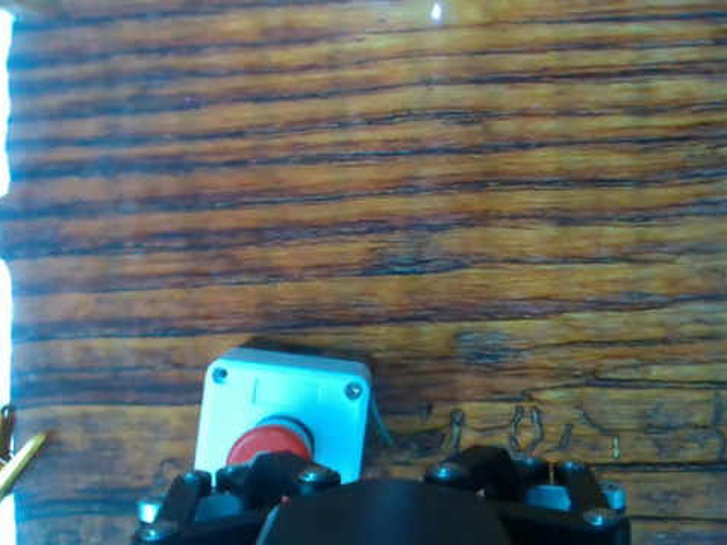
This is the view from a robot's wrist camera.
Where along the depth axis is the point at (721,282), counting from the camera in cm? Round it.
35cm
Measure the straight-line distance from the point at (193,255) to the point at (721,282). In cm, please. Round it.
28cm
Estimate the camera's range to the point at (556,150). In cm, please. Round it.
35cm
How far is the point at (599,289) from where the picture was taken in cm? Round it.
36cm
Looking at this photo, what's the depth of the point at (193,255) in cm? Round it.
37cm
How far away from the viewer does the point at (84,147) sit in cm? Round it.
37cm
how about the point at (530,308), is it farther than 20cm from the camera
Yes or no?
Yes
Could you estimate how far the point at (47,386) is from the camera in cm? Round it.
37cm
